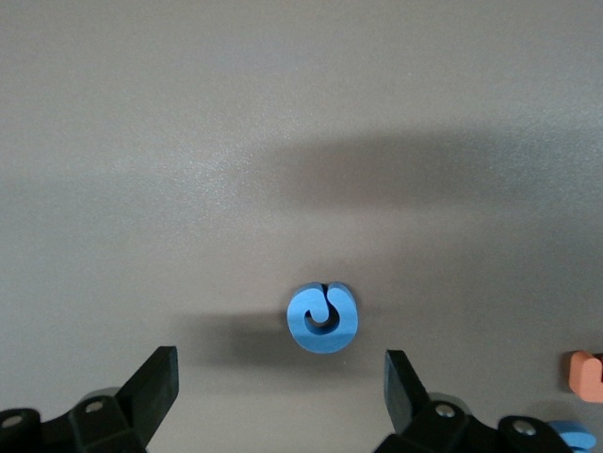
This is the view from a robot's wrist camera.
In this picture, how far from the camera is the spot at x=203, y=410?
around 185 mm
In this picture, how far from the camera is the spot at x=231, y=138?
around 162 mm
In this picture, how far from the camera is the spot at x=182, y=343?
around 180 mm
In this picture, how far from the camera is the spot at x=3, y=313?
around 186 mm
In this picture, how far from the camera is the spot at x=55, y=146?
around 170 mm
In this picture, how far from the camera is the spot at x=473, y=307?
around 165 mm
